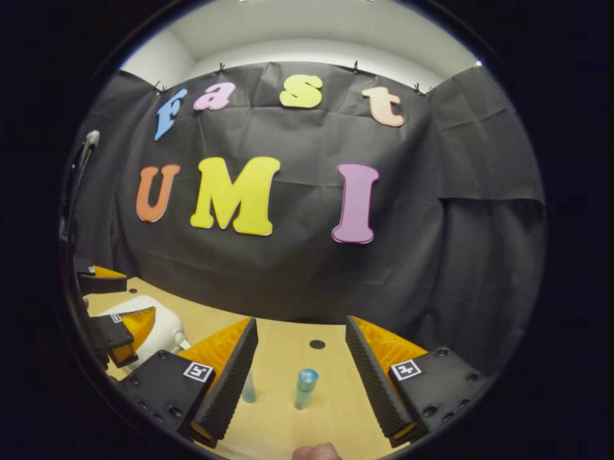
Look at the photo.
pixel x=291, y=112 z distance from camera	0.75 meters
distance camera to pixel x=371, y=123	0.75 meters
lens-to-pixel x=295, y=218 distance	0.75 meters
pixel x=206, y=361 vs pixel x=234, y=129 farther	Pixel x=234, y=129
